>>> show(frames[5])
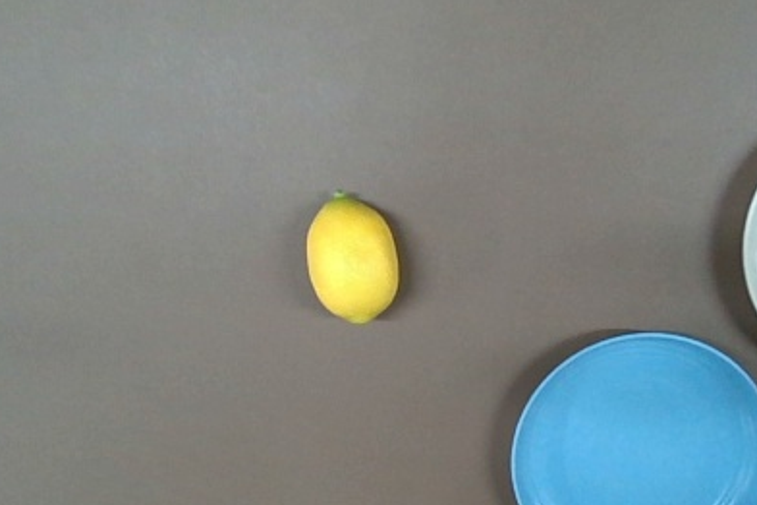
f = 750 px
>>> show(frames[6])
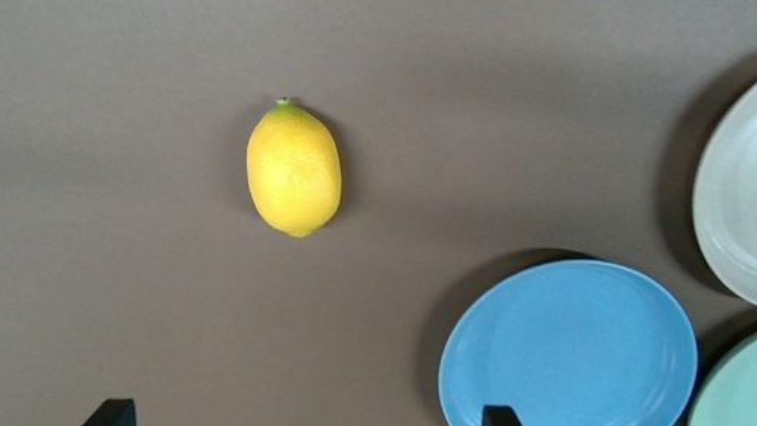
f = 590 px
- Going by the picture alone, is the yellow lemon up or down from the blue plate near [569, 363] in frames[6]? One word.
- Up
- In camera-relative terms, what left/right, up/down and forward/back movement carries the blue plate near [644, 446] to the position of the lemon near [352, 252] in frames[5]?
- Left: 8.6 inches, up: 5.7 inches and back: 2.9 inches
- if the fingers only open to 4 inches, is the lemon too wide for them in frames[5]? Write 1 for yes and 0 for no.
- 0
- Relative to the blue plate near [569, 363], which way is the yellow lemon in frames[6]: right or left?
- Left
